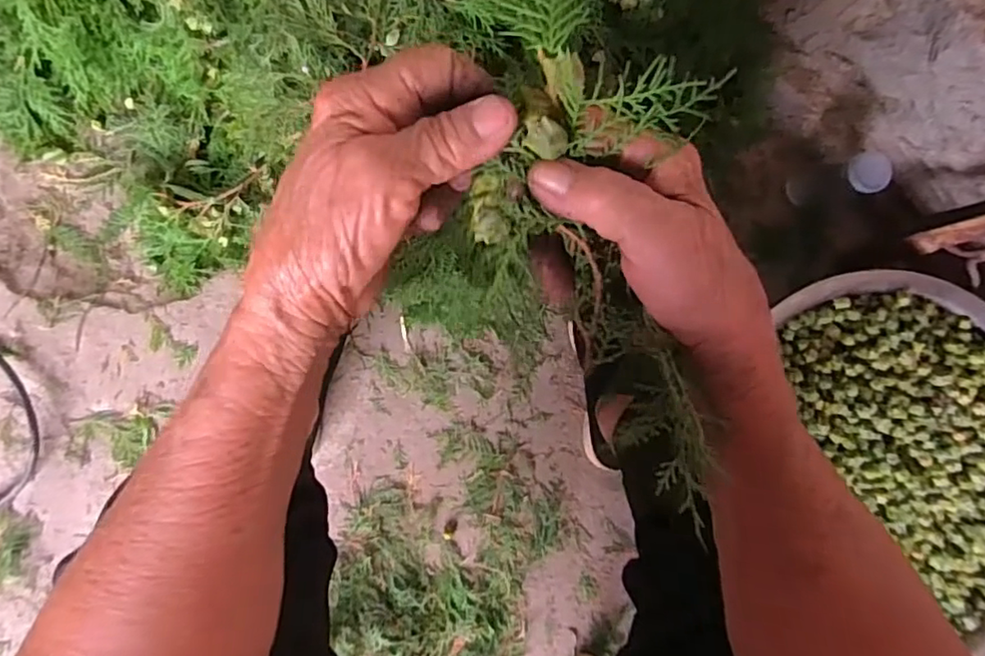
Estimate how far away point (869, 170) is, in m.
0.654
